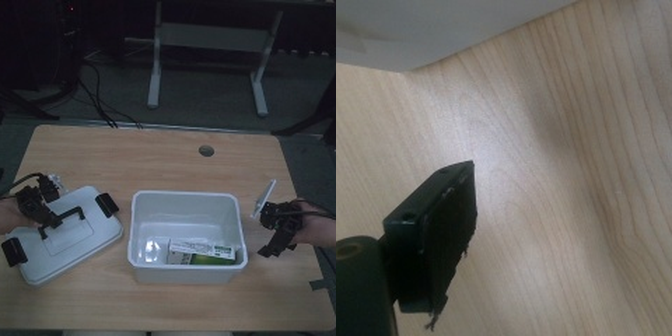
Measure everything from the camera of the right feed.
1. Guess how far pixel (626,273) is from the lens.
About 7.0 in
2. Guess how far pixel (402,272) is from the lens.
About 2.8 in
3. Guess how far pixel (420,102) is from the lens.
About 7.1 in
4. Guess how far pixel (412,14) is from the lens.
About 4.1 in
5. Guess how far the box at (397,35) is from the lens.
About 4.6 in
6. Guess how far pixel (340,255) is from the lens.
About 2.7 in
